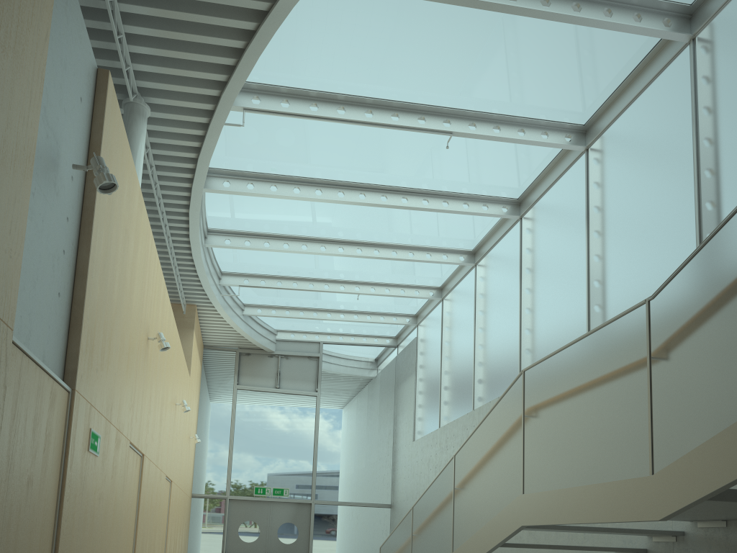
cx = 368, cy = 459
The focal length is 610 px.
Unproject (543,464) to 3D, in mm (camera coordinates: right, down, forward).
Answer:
(1292, 33, 4506)

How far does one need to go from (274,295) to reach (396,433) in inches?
176

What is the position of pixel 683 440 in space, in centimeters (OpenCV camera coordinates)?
(160, -10, 311)

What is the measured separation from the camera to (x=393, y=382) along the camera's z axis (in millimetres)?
15359

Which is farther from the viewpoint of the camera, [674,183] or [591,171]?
[591,171]

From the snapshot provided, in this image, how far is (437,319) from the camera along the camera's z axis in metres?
12.5

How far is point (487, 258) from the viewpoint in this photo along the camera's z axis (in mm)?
10025

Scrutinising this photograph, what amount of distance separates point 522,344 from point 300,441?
24.0ft

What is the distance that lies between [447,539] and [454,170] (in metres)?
4.90

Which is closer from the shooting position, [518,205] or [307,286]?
[518,205]

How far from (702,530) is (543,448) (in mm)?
1651

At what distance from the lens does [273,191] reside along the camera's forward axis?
8.42 m

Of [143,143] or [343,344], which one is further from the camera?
[343,344]

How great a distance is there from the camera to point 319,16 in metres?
5.47

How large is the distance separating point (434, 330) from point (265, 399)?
4480 millimetres

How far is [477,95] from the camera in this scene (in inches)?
258

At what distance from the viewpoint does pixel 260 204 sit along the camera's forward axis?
8.79 m

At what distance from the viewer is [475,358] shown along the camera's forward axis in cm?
1026

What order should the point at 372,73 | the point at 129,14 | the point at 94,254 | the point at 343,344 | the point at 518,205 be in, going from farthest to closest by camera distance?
the point at 343,344
the point at 518,205
the point at 372,73
the point at 129,14
the point at 94,254

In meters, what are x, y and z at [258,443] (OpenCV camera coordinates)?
(-2.59, -0.37, 14.44)

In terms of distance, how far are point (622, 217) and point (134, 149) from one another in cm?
490

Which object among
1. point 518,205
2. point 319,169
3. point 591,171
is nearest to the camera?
point 591,171

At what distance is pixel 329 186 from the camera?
8.25 metres
